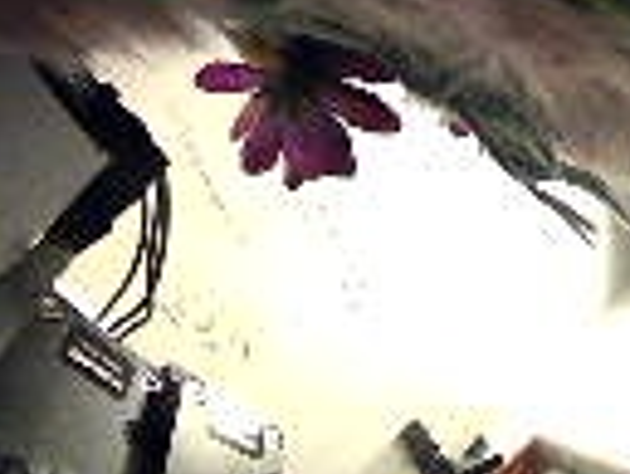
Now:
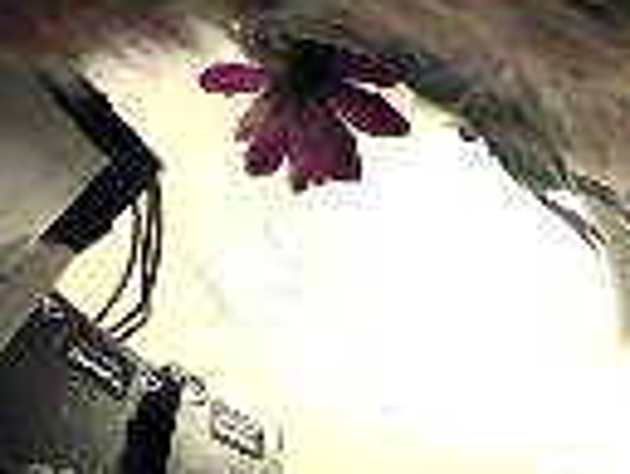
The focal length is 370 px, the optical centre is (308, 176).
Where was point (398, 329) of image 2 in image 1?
[388, 249]
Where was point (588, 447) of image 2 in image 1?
[559, 405]
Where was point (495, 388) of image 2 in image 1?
[477, 326]
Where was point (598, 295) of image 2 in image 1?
[589, 253]
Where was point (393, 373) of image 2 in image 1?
[377, 294]
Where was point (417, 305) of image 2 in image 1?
[411, 227]
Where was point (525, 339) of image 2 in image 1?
[512, 281]
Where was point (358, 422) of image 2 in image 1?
[336, 340]
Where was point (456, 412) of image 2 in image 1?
[435, 344]
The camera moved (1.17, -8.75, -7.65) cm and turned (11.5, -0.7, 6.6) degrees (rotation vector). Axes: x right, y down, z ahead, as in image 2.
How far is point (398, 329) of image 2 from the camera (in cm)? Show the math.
In image 1: (388, 249)
Lens distortion: too large to triangulate
Depth by eye ≈ 126.2 cm
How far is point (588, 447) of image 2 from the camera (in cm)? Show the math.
In image 1: (559, 405)
Lens distortion: too large to triangulate
Depth by eye ≈ 109.1 cm
